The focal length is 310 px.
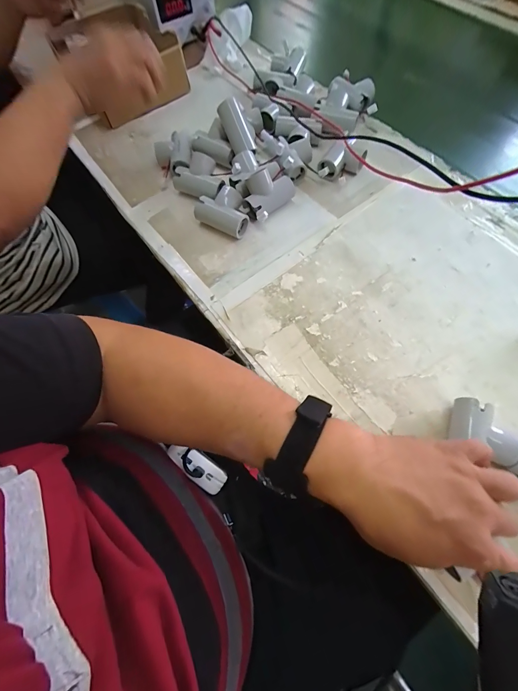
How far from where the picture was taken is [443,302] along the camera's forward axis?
389 mm

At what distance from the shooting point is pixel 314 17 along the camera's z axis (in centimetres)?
111.0

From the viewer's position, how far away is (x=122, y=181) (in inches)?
21.73

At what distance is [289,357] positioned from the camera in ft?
1.210

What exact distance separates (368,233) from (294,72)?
1.219 ft

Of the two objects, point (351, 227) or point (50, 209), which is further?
point (50, 209)

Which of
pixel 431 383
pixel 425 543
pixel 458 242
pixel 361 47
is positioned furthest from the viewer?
pixel 361 47

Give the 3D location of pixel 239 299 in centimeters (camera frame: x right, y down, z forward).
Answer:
(-2.5, -6.1, 40.6)

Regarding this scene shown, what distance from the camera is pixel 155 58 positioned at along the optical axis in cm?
45.0

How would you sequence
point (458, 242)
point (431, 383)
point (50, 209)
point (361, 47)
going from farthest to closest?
1. point (361, 47)
2. point (50, 209)
3. point (458, 242)
4. point (431, 383)

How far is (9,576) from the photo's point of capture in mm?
164

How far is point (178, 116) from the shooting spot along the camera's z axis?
57.8 cm

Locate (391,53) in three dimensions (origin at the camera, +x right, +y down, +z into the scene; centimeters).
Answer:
(48.9, -107.8, 113.8)

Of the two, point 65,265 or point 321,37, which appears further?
point 321,37

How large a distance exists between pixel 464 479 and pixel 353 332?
0.194 meters

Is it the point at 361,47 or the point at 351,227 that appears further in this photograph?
the point at 361,47

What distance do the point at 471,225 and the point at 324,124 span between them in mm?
276

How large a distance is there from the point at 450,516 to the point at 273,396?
14.6cm

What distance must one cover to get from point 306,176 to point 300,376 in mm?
328

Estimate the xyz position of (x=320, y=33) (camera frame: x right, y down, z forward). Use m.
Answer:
(0.232, -1.171, 1.161)

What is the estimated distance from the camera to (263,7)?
3.317 feet

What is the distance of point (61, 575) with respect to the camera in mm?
185

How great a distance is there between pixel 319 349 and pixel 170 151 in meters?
0.398
